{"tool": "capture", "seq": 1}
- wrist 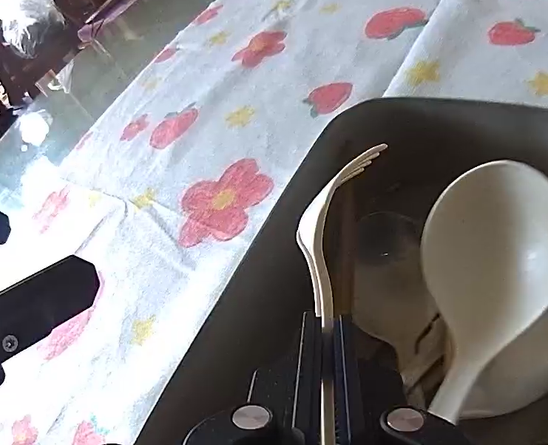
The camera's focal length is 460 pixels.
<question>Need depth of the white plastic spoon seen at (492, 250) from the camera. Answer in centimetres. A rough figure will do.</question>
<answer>14 cm</answer>
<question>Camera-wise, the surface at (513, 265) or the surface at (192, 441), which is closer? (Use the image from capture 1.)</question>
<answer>the surface at (192, 441)</answer>
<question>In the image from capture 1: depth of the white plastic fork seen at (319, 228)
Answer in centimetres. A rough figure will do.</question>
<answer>14 cm</answer>
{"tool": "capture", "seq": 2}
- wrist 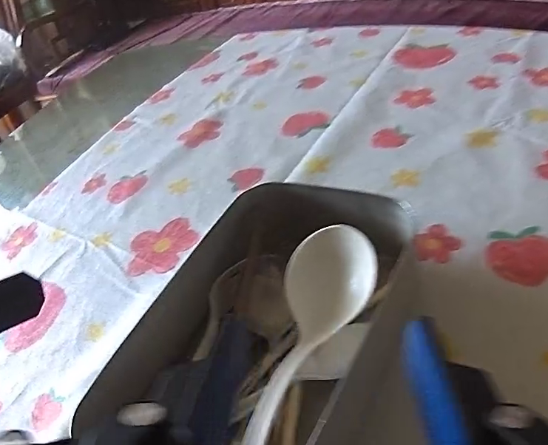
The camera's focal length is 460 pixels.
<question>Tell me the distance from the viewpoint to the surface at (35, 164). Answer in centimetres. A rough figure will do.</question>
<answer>62 cm</answer>
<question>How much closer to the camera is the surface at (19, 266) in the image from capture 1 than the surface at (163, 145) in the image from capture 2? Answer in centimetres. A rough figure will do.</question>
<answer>15 cm</answer>
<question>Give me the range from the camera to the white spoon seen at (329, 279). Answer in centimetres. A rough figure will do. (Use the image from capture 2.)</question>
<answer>26 cm</answer>
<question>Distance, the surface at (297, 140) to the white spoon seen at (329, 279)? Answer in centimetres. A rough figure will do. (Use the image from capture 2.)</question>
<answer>22 cm</answer>
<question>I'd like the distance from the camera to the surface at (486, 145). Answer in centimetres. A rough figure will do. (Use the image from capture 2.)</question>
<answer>36 cm</answer>
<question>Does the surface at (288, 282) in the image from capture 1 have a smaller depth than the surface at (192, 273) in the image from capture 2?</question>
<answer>yep</answer>
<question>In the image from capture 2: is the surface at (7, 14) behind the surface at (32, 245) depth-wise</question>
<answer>yep</answer>
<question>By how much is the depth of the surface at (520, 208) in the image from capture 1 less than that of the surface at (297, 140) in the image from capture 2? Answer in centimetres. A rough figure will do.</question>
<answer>31 cm</answer>
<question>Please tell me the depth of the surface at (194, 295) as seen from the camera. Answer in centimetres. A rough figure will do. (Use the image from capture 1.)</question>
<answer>25 cm</answer>
